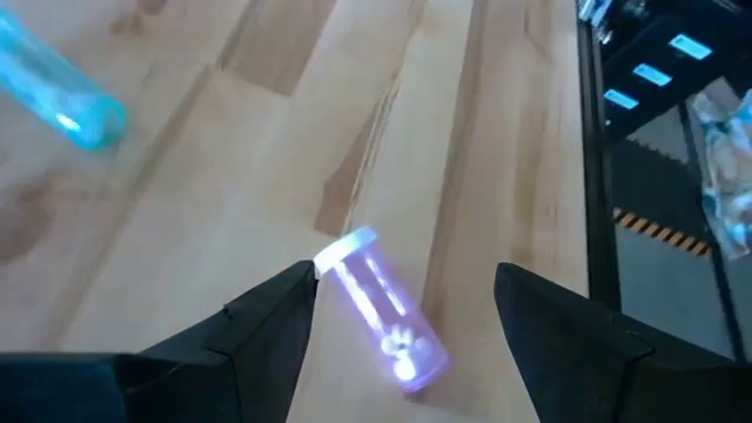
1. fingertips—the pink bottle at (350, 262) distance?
Distance is 4.2 cm.
